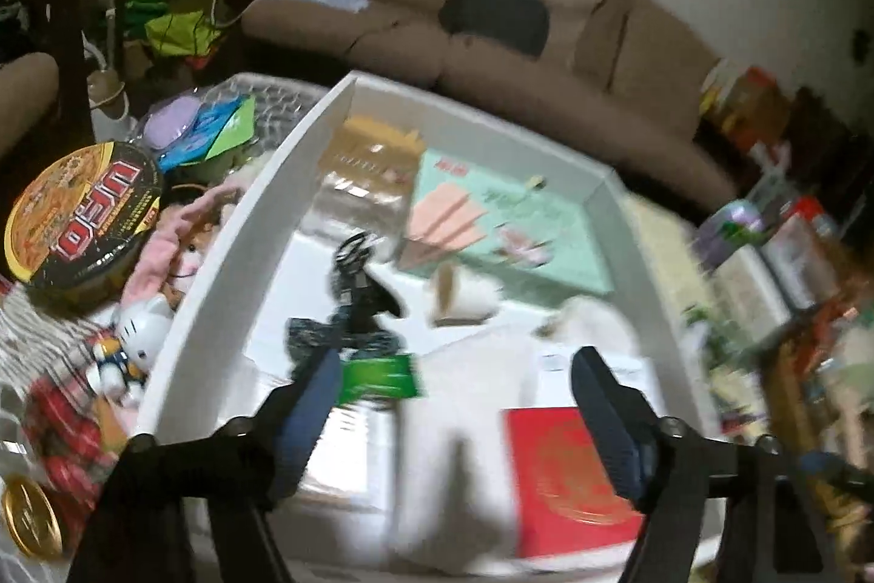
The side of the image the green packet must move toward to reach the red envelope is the right.
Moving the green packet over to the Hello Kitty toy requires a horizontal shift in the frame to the left.
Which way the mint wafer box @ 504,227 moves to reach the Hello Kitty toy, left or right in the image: left.
